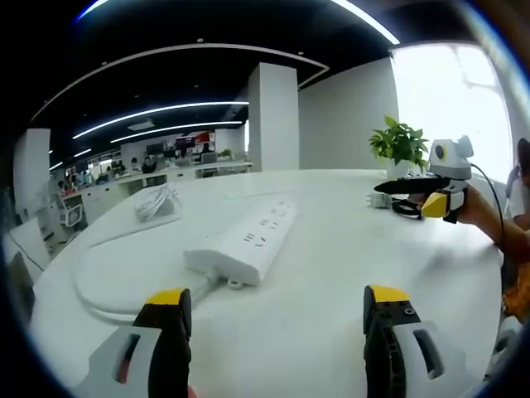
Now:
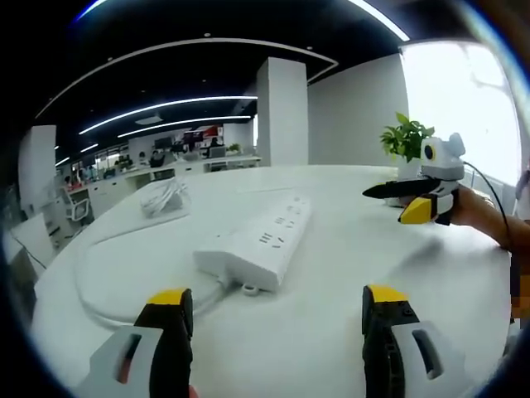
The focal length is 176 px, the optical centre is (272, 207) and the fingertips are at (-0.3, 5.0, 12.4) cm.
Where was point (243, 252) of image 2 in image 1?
[229, 251]
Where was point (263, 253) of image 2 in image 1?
[247, 251]
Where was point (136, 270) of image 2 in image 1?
[131, 270]
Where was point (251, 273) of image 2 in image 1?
[236, 269]
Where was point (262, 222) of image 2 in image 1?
[248, 224]
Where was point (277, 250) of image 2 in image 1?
[260, 249]
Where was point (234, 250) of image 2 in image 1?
[221, 249]
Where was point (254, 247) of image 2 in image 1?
[239, 246]
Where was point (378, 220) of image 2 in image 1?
[364, 221]
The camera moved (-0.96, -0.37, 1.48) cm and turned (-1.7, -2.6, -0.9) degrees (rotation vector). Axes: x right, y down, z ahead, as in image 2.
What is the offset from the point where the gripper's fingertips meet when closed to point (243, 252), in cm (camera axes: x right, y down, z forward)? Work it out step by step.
In image 1: (229, 251)
Lens distortion: small
Corrected for the turn = (229, 251) rotated by (1.7, 2.6, 0.9) degrees = (237, 244)
Disparity in y = 244 - 252 = -8 px, too small to triangulate
Depth by eye ≈ 14.9 cm
Right of the camera ≈ -2.6 cm
Down from the camera ≈ 3.9 cm
From the fingertips = (right, down, depth) - fingertips = (-2.6, 3.9, 14.9) - (-0.3, 5.0, 12.4) = (-2.3, -1.1, 2.5) cm
Is that point where the fingertips would close? no
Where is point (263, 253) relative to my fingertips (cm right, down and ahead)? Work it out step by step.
In image 1: (247, 251)
Lens distortion: small
Corrected for the turn = (247, 251) rotated by (1.7, 2.6, 0.9) degrees = (255, 245)
Disparity in x = 255 - 263 = -8 px, too small to triangulate
Depth by eye ≈ 15.4 cm
Right of the camera = (x - centre x) · depth / focal length = (263 - 272) · 15.4 / 176 = -0.8 cm
Down from the camera = (y - centre y) · depth / focal length = (253 - 207) · 15.4 / 176 = 4.0 cm
From the fingertips = (right, down, depth) - fingertips = (-0.8, 4.0, 15.4) - (-0.3, 5.0, 12.4) = (-0.5, -1.0, 3.0) cm
Is that point where the fingertips would close? no
